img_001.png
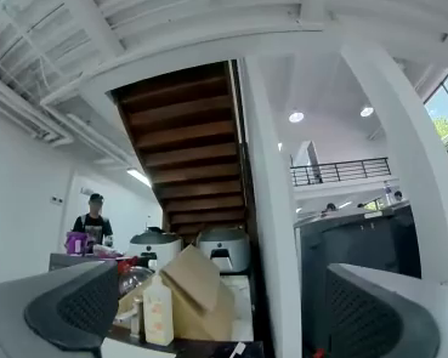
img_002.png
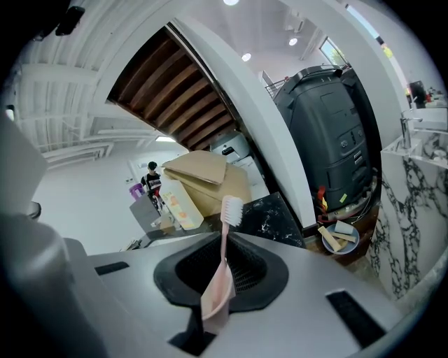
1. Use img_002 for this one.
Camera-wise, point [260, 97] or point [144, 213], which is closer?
Point [260, 97].
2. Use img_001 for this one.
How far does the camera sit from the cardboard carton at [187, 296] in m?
0.64 m.
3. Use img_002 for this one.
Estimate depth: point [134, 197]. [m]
0.92 m.
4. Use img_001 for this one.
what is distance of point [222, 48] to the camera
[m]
1.24 m.
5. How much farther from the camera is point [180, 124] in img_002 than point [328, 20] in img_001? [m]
0.60 m.
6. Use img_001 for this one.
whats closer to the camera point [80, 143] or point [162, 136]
Point [162, 136].
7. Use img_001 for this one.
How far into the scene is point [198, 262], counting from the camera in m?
0.96 m.
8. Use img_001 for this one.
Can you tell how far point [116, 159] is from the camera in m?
2.65 m.
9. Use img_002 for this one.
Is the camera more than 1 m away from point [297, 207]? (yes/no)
No.
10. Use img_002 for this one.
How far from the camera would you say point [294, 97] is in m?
0.46 m.
